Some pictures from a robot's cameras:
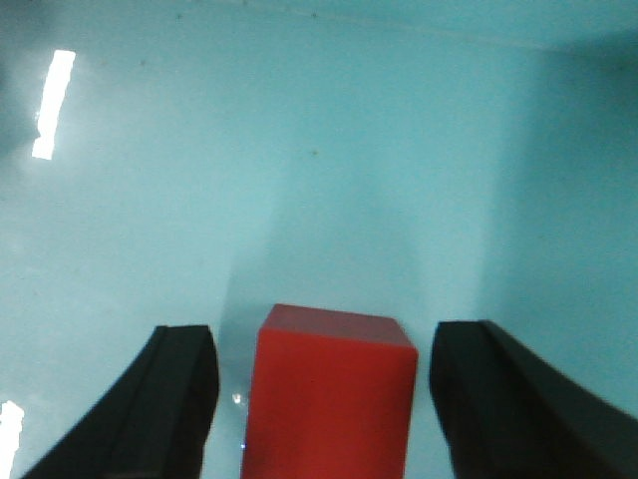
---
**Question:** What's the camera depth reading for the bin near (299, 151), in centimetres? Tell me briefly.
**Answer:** The bin near (299, 151) sits about 14.8 centimetres away.

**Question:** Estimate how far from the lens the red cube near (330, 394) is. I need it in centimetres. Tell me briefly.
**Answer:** The camera is 11.1 centimetres from the red cube near (330, 394).

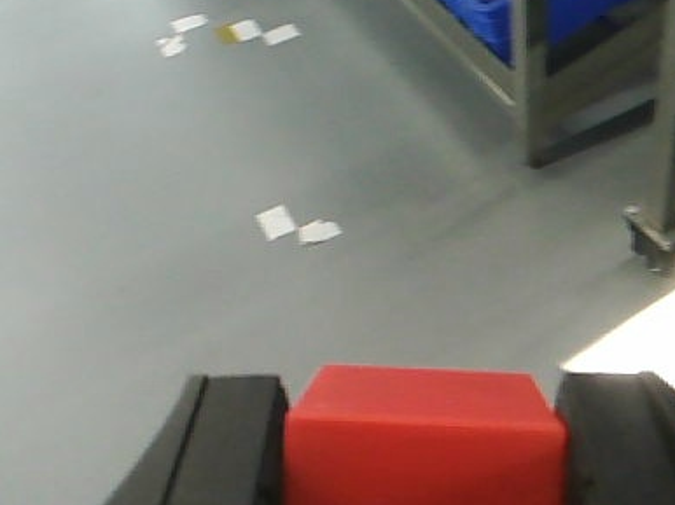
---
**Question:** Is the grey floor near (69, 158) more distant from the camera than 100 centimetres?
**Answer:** Yes

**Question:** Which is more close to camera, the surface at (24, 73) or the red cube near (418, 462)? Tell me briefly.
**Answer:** That would be the red cube near (418, 462).

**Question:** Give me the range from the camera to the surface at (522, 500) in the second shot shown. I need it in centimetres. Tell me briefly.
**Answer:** Approximately 10.1 centimetres.

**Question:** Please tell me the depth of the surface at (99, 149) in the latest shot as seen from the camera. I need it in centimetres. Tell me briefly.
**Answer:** Roughly 159.2 centimetres.

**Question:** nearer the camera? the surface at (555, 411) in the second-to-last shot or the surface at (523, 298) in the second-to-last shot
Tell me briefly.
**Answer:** the surface at (555, 411) in the second-to-last shot

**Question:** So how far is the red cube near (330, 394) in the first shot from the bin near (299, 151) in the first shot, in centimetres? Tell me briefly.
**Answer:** I'd say 7.1 centimetres.

